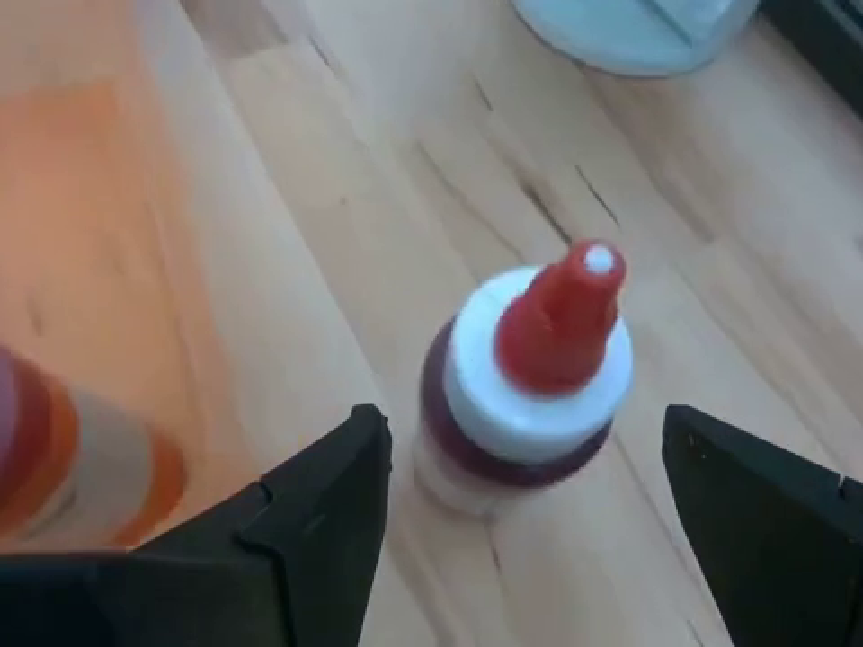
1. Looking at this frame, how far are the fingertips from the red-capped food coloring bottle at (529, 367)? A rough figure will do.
3cm.
